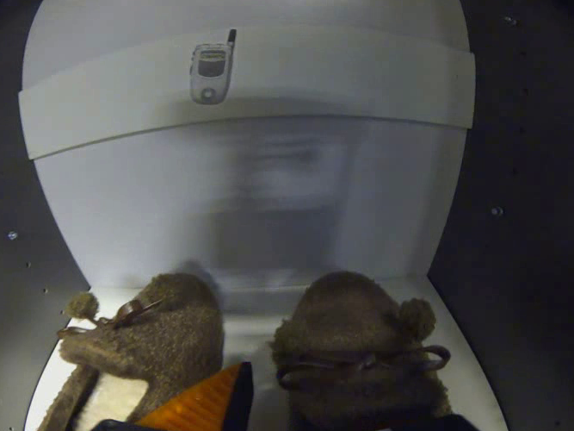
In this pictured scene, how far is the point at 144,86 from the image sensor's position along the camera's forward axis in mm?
148

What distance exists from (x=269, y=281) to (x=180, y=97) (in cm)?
17.6

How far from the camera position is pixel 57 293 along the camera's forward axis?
0.602ft

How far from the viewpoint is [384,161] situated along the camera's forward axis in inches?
7.12

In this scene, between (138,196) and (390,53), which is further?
(138,196)

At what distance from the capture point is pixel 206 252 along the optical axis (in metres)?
0.217

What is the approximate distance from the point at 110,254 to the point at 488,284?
0.304m

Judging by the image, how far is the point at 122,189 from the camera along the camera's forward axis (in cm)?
18.4

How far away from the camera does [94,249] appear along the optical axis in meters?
0.213

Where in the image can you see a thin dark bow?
(127, 315)

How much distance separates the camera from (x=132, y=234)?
0.674 feet

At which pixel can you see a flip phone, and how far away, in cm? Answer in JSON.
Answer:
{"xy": [210, 75], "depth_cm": 14.9}

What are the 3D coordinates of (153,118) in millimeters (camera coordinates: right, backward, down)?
(-85, -159, -74)

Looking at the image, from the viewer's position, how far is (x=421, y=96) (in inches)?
6.14

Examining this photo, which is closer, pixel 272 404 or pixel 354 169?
pixel 272 404

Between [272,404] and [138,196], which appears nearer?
[272,404]

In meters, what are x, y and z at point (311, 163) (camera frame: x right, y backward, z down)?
(0.016, -0.181, -0.039)

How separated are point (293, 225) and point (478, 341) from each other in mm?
172

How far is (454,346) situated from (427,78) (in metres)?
0.216
